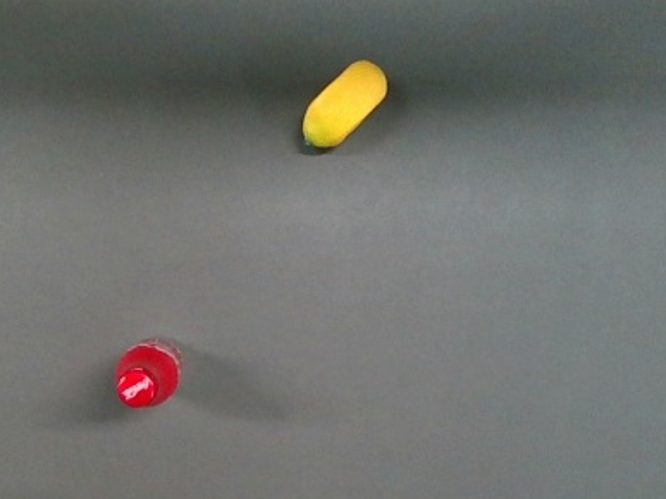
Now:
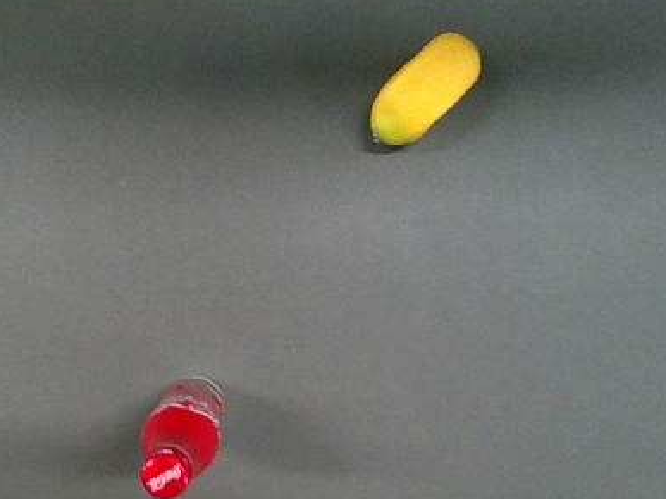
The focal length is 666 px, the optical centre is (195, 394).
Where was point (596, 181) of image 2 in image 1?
[481, 181]
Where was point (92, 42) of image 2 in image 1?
[77, 58]
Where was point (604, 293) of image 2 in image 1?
[490, 271]
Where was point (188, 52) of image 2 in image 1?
[156, 69]
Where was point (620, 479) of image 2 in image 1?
[508, 425]
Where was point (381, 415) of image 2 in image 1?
[313, 370]
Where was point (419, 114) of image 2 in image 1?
[340, 122]
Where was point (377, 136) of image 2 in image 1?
[308, 140]
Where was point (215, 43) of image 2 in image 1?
[179, 63]
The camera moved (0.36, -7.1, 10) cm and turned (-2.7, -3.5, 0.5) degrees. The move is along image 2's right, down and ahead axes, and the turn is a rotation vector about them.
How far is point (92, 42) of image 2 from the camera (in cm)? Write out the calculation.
In image 1: (77, 58)
Lens distortion: small
Corrected for the turn = (77, 58) rotated by (2.7, 3.5, -0.5) degrees = (113, 22)
Disparity in x = 113 - 92 = 21 px
Pixels from centre = 113 - 195 = -82 px
Depth = (focal length × move right - pixels from centre × move ahead) / disparity = (666 × 0.36 - (-82) × 10) / 21 = (239.76 - (-820)) / 21 = 1059.76 / 21 = 50.5 cm
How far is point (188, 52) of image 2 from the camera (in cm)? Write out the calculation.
In image 1: (156, 69)
Lens distortion: small
Corrected for the turn = (156, 69) rotated by (2.7, 3.5, -0.5) degrees = (193, 30)
Disparity in y = 30 - 52 = -22 px
Pixels from centre = 30 - 394 = -364 px
Depth = (focal length × move down - pixels from centre × move ahead) / disparity = (666 × (-7.1) - (-364) × 10) / (-22) = (-4728.6 - (-3640)) / (-22) = -1088.6 / (-22) = 49.5 cm
